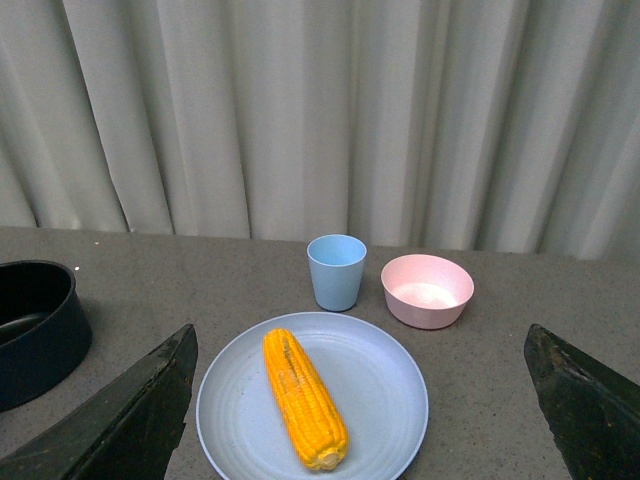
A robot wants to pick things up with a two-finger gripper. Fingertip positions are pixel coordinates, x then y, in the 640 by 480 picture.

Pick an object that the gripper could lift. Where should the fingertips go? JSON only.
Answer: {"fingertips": [[304, 280], [369, 282]]}

